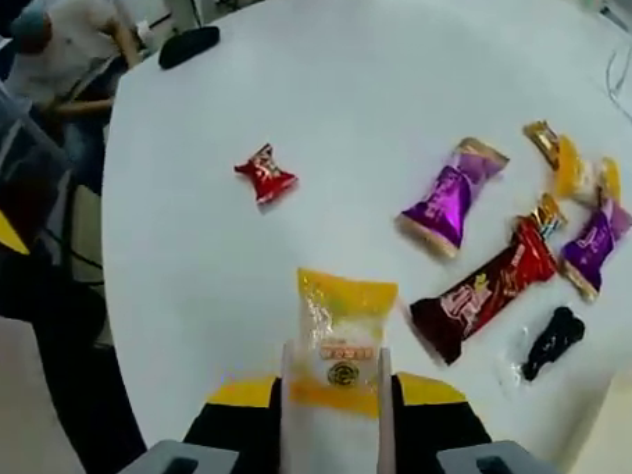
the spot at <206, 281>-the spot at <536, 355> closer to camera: The spot at <536, 355>
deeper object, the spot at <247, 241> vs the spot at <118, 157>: The spot at <118, 157>
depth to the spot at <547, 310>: 13.0 centimetres
